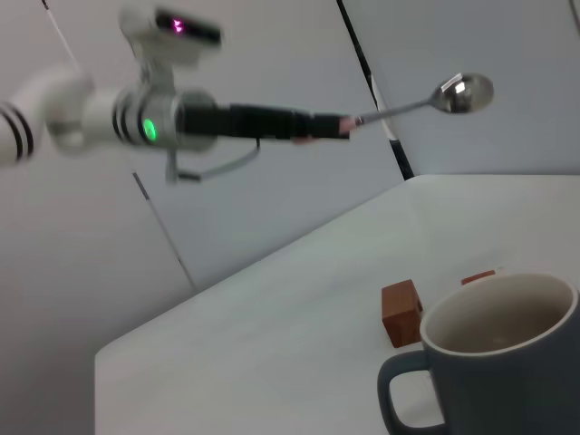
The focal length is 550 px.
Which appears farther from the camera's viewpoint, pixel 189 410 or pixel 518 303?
pixel 189 410

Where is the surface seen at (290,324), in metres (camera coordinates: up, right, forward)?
(-0.117, -0.006, 0.607)

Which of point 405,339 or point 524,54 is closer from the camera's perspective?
point 405,339

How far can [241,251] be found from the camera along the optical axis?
899mm

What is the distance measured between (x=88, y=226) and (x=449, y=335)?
0.64 meters

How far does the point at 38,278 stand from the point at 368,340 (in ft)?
1.73

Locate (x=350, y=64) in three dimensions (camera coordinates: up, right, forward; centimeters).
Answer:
(26.1, 9.2, 93.3)

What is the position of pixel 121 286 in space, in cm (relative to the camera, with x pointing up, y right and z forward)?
(-10.4, -26.6, 84.1)

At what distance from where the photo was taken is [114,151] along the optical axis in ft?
2.68

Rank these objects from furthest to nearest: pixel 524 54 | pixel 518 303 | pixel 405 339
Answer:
pixel 524 54
pixel 405 339
pixel 518 303

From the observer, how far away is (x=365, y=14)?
88.2cm

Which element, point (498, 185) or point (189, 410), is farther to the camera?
point (498, 185)

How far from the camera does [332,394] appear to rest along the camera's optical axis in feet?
1.47

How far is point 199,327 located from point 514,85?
1.642ft

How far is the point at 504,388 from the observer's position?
26.3 centimetres

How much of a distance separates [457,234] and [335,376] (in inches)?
10.38

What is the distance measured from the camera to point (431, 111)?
2.795 feet

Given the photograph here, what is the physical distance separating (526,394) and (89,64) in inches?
28.83

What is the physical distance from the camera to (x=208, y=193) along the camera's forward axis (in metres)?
0.87

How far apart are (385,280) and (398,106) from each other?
414 millimetres

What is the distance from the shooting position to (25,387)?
2.637ft

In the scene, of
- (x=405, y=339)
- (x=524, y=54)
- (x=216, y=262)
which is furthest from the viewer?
(x=216, y=262)

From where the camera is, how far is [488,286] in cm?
32.1
